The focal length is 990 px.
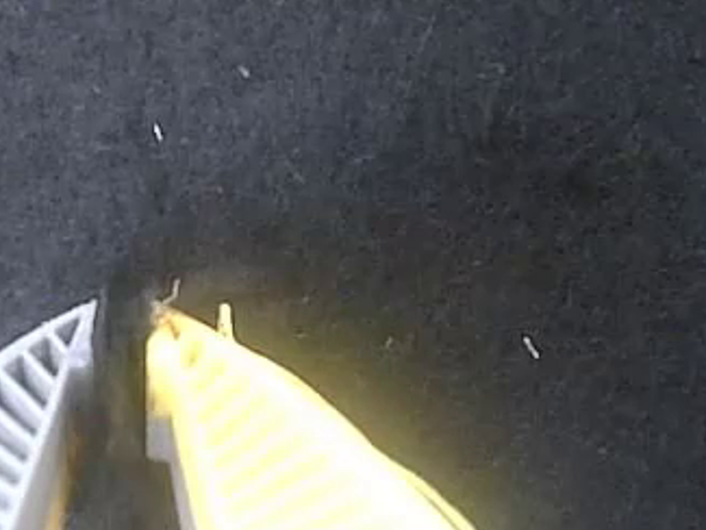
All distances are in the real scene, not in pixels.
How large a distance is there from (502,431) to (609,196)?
1.45 inches

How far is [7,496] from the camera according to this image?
96mm

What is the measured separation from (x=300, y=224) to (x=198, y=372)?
33 mm

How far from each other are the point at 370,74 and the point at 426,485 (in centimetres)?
5.9

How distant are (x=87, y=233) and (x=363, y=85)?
0.046m

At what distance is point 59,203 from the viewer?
0.457ft

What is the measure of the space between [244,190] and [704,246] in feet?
0.216

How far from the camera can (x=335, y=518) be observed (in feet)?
0.314

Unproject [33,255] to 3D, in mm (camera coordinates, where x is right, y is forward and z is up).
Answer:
(-46, 139, 1)

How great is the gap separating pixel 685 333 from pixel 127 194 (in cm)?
8.2

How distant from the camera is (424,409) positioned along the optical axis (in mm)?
144

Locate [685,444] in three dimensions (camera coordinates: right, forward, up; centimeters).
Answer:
(4.5, 14.8, -2.4)

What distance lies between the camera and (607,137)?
14.9cm

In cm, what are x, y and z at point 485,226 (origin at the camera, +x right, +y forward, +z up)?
(1.9, 14.6, 0.6)

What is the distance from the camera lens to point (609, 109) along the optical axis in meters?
0.149

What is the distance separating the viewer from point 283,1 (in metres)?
0.145

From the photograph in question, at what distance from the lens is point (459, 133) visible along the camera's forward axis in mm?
147

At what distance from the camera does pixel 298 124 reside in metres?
0.144
